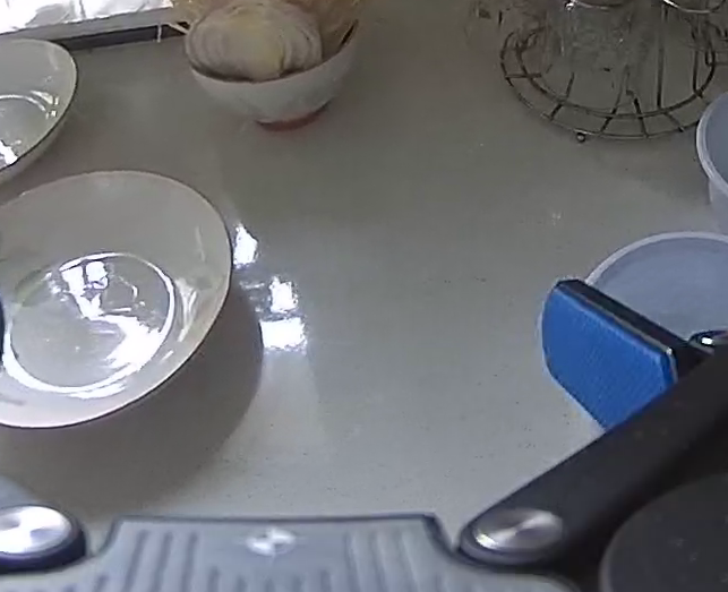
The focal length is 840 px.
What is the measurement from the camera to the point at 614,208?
1.546 ft

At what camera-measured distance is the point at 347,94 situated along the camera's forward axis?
0.570m

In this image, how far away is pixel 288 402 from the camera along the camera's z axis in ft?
1.385

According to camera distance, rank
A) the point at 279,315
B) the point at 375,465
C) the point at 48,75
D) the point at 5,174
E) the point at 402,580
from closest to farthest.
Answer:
the point at 402,580 < the point at 375,465 < the point at 279,315 < the point at 5,174 < the point at 48,75

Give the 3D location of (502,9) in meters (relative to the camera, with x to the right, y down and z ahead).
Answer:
(0.087, -0.171, 0.485)

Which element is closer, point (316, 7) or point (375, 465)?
point (375, 465)

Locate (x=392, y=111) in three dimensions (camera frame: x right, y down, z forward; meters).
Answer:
(0.019, -0.123, 0.552)

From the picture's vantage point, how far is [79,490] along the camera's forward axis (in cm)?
39.9

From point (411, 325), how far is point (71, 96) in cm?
29.3

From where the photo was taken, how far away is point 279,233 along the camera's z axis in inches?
19.49

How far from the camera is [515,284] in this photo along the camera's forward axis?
45.1 cm

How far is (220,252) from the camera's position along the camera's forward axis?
0.443 m

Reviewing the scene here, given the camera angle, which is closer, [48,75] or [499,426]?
[499,426]

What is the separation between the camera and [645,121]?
50.6 cm

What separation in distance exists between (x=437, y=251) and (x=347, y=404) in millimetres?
107

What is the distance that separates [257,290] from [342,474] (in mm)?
128

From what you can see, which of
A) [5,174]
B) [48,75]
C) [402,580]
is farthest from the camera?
[48,75]

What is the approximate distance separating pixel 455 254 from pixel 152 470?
0.660 feet

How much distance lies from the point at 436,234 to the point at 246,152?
149 millimetres

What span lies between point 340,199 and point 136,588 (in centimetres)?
45.9

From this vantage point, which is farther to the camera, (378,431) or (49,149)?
(49,149)

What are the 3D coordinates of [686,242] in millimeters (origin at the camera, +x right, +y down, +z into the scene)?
(157, -20, 389)

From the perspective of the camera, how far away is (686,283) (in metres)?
0.399
